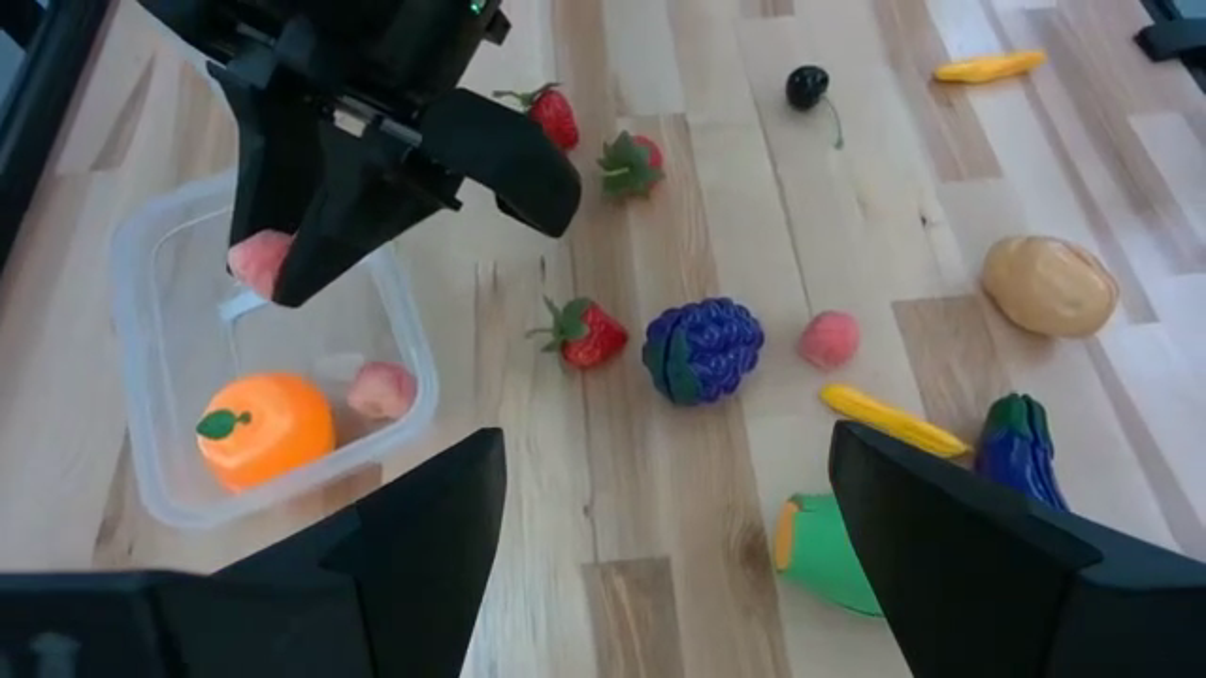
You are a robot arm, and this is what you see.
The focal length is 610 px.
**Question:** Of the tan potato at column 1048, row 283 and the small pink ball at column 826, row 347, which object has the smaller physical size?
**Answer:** The small pink ball

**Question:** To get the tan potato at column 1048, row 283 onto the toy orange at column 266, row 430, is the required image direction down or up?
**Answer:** Down

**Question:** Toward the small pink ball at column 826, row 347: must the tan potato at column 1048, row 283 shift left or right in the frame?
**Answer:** Left

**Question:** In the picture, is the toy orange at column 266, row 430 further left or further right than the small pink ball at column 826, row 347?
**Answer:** Left

